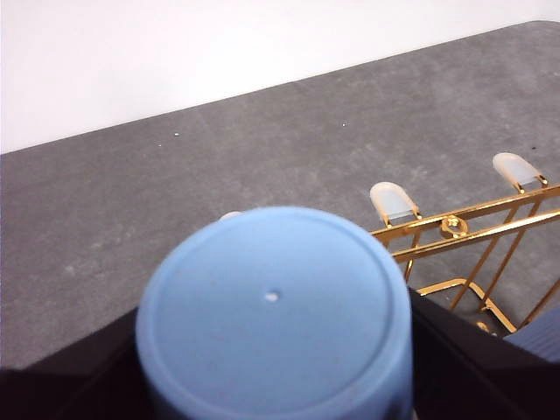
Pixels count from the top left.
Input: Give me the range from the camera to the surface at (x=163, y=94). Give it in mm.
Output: 521 mm
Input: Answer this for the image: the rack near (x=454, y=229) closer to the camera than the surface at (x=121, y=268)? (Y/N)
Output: Y
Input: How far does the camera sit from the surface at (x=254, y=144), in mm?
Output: 497 mm
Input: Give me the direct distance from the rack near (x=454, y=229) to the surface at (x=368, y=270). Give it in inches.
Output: 3.8 in
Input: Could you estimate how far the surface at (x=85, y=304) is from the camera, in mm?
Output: 339 mm
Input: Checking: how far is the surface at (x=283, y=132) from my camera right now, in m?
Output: 0.515 m
